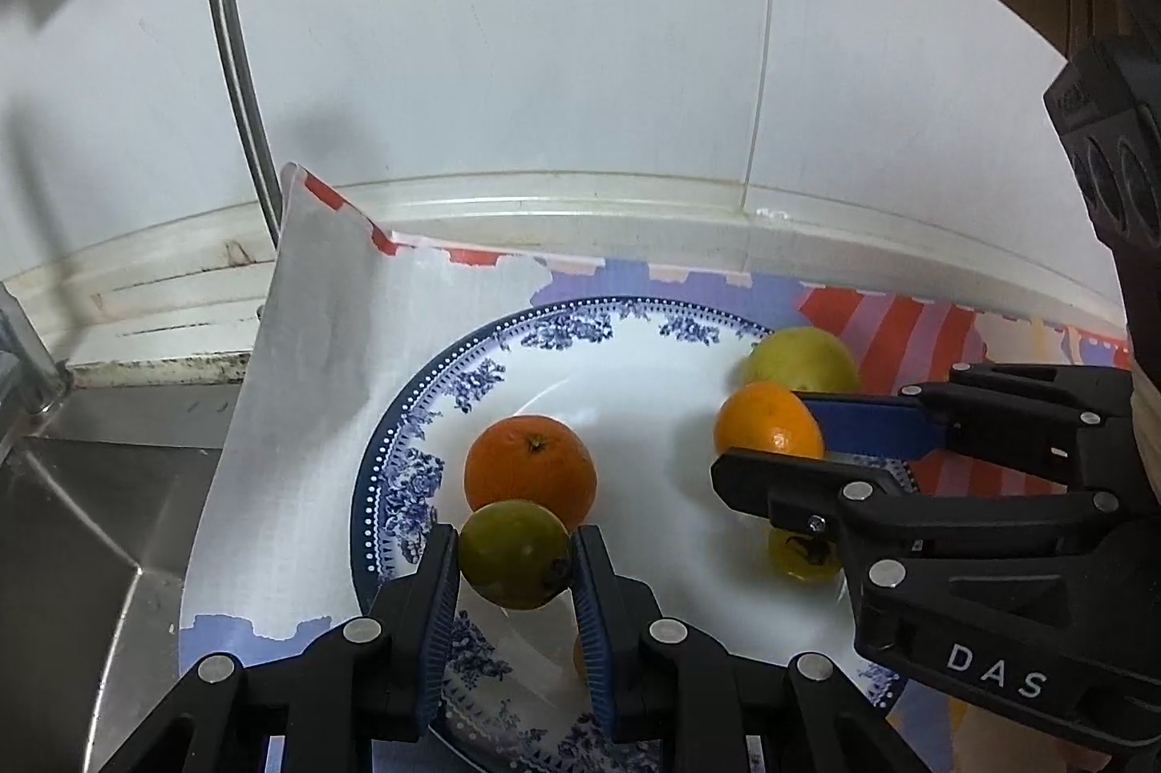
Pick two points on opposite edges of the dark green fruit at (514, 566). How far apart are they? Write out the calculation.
Actual size ≈ 2.6 cm
Edges: (511, 500), (517, 609)
Size in the image = √((517 − 511)² + (609 − 500)²) = 109 px
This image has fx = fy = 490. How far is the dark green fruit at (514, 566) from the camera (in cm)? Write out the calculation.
Distance from the camera = focal length × actual size ÷ size in the image = 490 × 2.6 ÷ 109 = 11.7 cm
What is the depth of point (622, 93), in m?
0.205
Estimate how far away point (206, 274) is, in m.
0.271
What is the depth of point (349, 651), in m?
0.072
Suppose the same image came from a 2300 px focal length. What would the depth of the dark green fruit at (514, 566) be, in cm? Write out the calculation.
Distance from the camera = focal length × actual size ÷ size in the image = 2300 × 2.6 ÷ 109 = 54.9 cm
